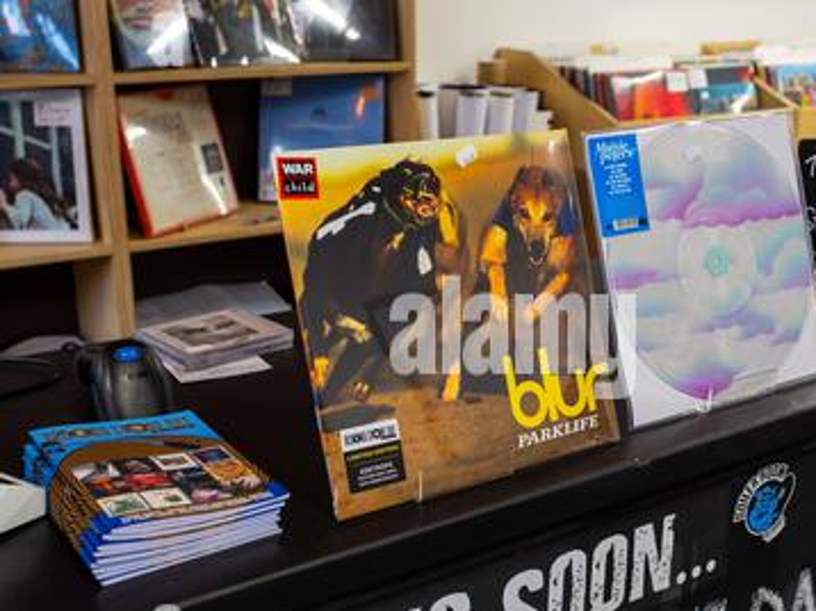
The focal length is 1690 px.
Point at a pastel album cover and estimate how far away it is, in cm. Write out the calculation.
Position in the image: (716, 270)
Edges: (703, 409), (730, 119)
Apparent size = sqrt((730 - 703)^2 + (409 - 119)^2) = 291 px
Real size ≈ 31.8 cm
Distance = focal length * real size / apparent size = 1690 * 31.8 / 291 = 184.7 cm
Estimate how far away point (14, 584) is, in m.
1.56
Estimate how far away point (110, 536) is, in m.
1.55
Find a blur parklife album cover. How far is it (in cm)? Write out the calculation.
Position in the image: (445, 311)
Edges: (418, 147), (468, 484)
Apparent size = sqrt((468 - 418)^2 + (484 - 147)^2) = 341 px
Real size ≈ 34.1 cm
Distance = focal length * real size / apparent size = 1690 * 34.1 / 341 = 169.0 cm
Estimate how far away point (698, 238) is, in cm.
183.7
